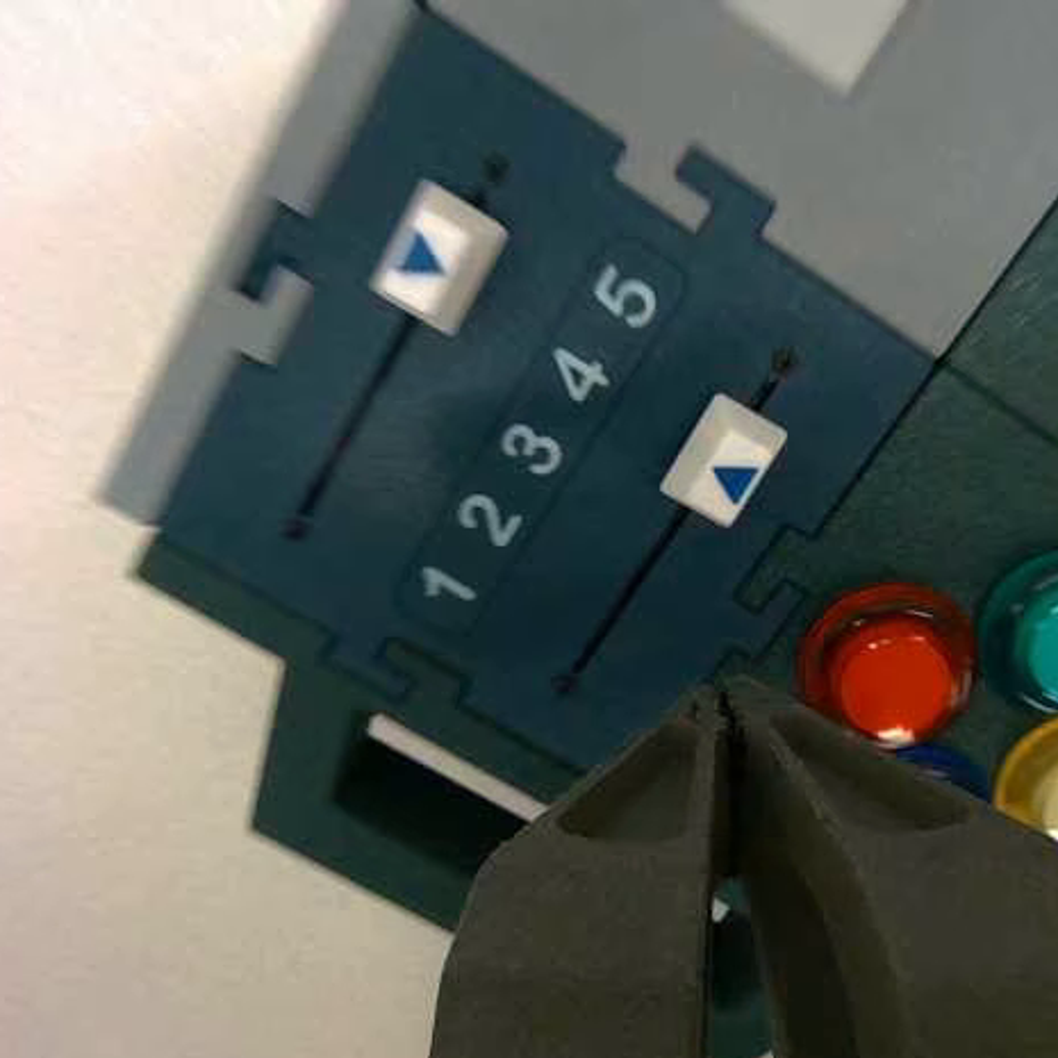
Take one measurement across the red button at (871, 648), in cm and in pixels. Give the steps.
Real size ≈ 2.9 cm
Opposite edges: (818, 622), (965, 695)
Size in the image = √((965 - 818)² + (695 - 622)²) = 164 px
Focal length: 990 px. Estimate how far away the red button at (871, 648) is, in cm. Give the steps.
Depth = focal length × real size / size in the image = 990 × 2.9 / 164 = 17.5 cm
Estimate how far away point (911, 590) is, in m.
0.176
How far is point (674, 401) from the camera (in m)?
0.167
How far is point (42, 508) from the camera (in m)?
0.263
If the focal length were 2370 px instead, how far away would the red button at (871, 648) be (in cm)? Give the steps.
Depth = focal length × real size / size in the image = 2370 × 2.9 / 164 = 41.9 cm
